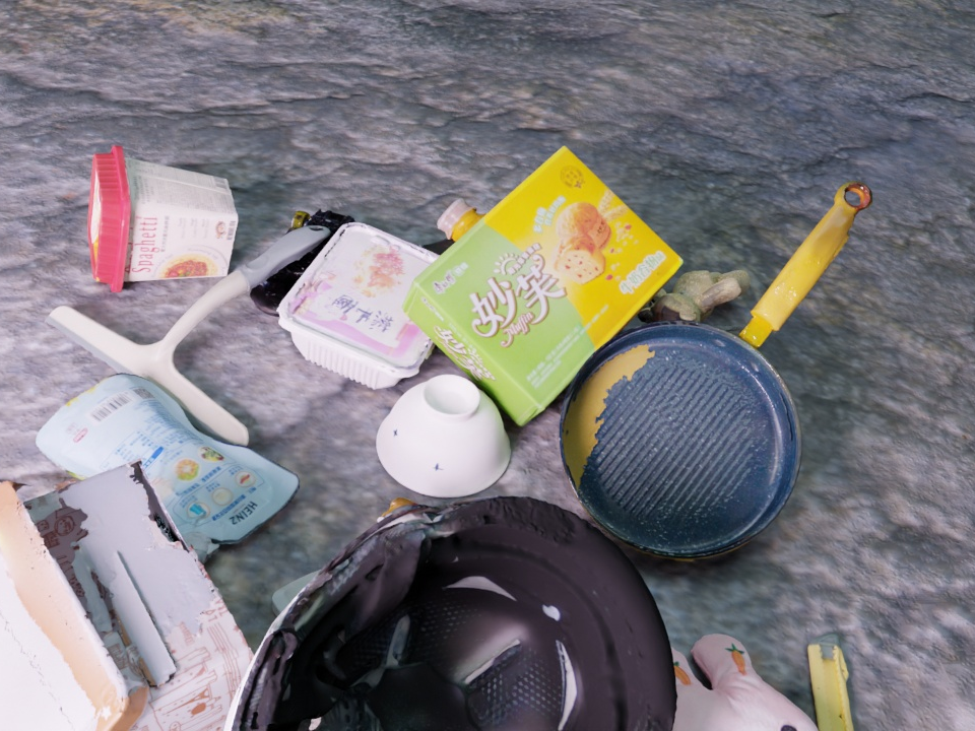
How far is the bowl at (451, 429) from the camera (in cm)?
79.8
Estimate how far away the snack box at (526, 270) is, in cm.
84.1
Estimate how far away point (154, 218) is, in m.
0.85
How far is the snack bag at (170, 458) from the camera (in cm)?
73.6
